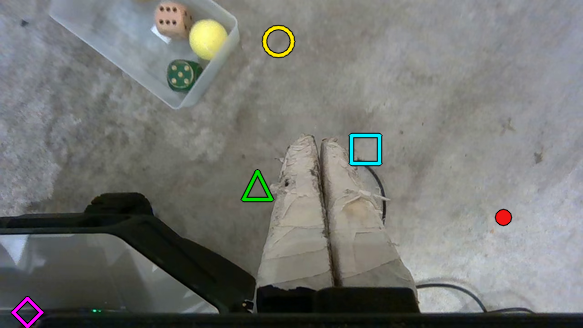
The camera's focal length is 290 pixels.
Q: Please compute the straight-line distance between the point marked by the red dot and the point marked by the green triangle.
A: Looks like 0.485 m.
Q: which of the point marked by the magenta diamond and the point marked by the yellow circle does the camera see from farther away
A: That would be the point marked by the yellow circle.
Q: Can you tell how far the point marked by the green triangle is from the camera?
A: 0.569 m or so.
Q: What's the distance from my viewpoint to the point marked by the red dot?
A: About 0.562 m from the camera.
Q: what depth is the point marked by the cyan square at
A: That's 0.554 m.
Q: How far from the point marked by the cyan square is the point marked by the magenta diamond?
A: Around 0.534 m.
